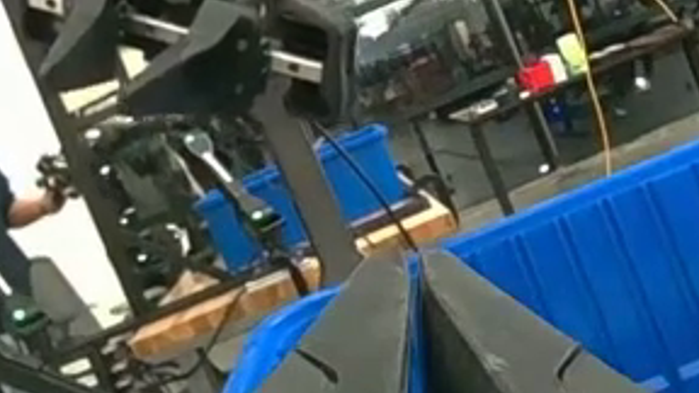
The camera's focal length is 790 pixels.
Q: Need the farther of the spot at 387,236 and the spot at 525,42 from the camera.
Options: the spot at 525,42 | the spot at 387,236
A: the spot at 525,42
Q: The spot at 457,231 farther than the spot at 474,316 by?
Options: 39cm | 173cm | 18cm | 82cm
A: 173cm
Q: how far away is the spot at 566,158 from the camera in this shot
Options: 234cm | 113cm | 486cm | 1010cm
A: 486cm
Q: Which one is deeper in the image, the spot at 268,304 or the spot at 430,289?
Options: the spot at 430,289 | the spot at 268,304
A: the spot at 268,304
